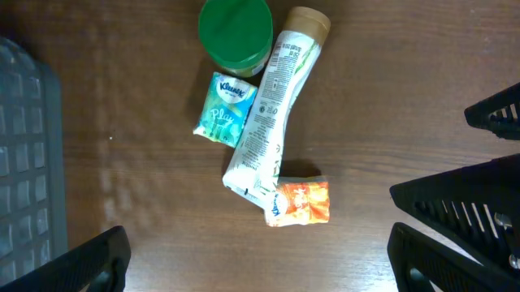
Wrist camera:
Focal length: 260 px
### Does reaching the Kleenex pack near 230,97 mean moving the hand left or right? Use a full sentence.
Relative to my fingers, the Kleenex pack near 230,97 is on my left.

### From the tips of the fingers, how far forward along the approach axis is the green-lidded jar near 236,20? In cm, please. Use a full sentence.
Depth-wise, along the approach, the green-lidded jar near 236,20 lies in front of the fingers by 18.5 centimetres.

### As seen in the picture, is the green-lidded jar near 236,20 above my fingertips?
Yes.

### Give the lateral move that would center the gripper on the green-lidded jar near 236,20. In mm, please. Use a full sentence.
Laterally, the green-lidded jar near 236,20 lies away from the gripper tips by 21 millimetres left.

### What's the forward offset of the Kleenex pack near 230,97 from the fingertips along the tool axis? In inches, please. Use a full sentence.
Moving straight along its axis, the tool tip reaches the level of the Kleenex pack near 230,97 after 8.4 inches.

